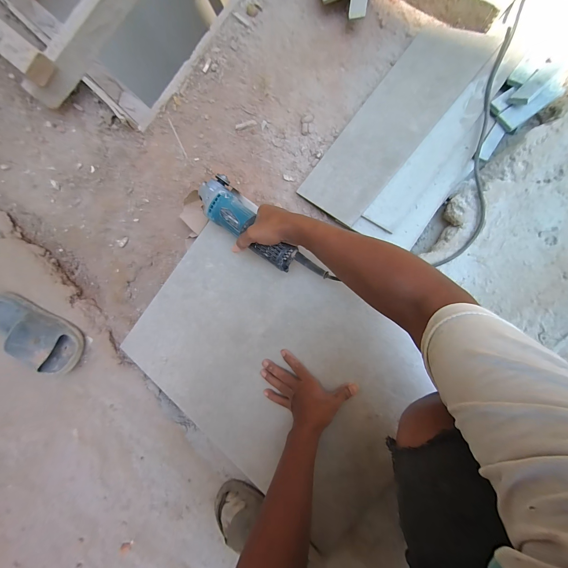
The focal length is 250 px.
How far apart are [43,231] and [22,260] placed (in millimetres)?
93

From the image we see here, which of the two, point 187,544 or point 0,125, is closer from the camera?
point 187,544

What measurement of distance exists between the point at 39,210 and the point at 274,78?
67.3cm

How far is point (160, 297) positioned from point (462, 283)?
2.019 feet

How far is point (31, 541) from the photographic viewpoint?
63.4cm

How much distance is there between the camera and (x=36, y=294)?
0.596 metres

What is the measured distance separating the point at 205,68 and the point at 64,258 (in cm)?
58.7

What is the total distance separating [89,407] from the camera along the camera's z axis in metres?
0.583

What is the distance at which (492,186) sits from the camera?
1.447 feet

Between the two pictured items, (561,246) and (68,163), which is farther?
(68,163)

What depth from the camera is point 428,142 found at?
47.9 cm

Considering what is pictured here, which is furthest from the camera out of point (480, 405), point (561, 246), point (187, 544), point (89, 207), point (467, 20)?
point (89, 207)

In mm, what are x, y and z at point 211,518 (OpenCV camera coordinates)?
(-156, 507, 541)

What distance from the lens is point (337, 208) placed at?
514mm

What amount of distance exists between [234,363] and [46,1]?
1384 millimetres

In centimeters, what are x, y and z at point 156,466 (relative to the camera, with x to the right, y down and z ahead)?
(-28.8, 41.5, 56.9)

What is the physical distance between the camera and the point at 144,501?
1.910 ft

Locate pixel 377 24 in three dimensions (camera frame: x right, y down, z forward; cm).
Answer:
(20.0, -55.8, 53.9)

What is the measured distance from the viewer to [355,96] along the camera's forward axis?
0.552 m

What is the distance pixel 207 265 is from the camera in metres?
0.546

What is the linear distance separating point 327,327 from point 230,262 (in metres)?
0.241

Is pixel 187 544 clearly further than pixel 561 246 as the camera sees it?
Yes

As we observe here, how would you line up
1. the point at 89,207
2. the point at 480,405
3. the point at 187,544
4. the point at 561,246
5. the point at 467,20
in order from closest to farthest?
1. the point at 480,405
2. the point at 561,246
3. the point at 467,20
4. the point at 187,544
5. the point at 89,207
